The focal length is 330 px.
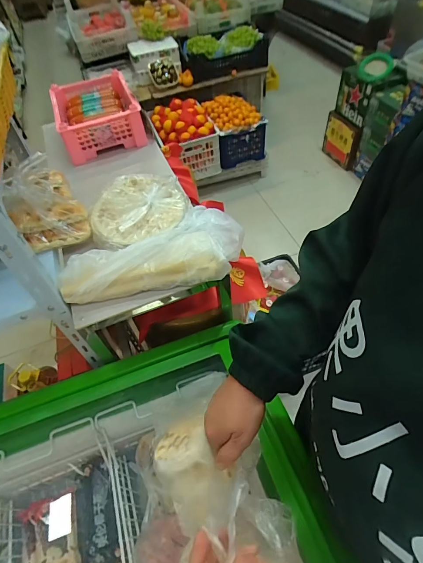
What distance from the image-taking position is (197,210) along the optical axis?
0.701m

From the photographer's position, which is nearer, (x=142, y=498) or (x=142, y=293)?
(x=142, y=293)

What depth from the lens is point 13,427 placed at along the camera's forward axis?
65.3 cm

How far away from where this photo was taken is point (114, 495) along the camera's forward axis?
0.706 metres

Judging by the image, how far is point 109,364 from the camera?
70.1 cm

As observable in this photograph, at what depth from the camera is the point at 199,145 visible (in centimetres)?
180.2

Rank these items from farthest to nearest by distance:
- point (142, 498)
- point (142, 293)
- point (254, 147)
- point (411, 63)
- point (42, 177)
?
point (254, 147)
point (411, 63)
point (142, 498)
point (42, 177)
point (142, 293)

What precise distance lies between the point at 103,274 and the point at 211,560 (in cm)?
43.1

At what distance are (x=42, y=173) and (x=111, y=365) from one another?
0.422m

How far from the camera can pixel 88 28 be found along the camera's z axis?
1.910 metres

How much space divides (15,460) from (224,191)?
184.3cm

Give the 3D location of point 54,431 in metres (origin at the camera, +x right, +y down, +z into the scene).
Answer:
(-0.320, 0.306, 0.682)

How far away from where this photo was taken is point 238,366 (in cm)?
40.5

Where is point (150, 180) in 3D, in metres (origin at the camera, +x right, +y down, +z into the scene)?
(-0.130, -0.216, 0.716)

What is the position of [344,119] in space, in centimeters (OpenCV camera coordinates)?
(86.4, -105.9, 218.2)

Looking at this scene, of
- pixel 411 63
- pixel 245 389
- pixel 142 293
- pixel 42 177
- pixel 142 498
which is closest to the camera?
pixel 245 389

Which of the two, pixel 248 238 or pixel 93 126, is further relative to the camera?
pixel 248 238

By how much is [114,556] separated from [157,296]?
0.561 m

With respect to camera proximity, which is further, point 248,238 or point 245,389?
point 248,238

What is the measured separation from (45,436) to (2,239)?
0.437m

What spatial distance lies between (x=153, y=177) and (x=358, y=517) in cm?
65.8

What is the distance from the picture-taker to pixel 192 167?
1908 mm

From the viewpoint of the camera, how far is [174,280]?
0.607 m
